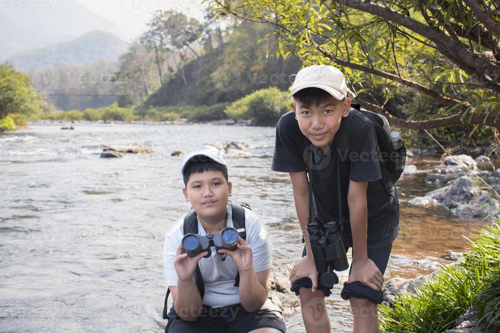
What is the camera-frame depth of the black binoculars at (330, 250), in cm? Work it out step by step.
Opposite edges: (314, 222), (330, 288)
Actual span parallel to the image plane: about 35.1 cm
Span in pixels = sqrt((330 - 314)^2 + (288 - 222)^2) = 68 px
Focal length: about 440 px
Depth = focal length * actual span / span in pixels = 440 * 35.1 / 68 = 227.1 cm
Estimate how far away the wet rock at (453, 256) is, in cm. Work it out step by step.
Opposite edges: (445, 255), (462, 257)
Actual span parallel to the image plane: about 19.6 cm
Span in pixels = sqrt((462 - 445)^2 + (257 - 255)^2) = 17 px
Depth = focal length * actual span / span in pixels = 440 * 19.6 / 17 = 507.3 cm
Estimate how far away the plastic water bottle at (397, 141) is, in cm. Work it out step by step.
Opposite edges: (393, 131), (399, 148)
Actual span parallel to the image plane: about 10.1 cm
Span in pixels = sqrt((399 - 393)^2 + (148 - 131)^2) = 18 px
Depth = focal length * actual span / span in pixels = 440 * 10.1 / 18 = 246.9 cm
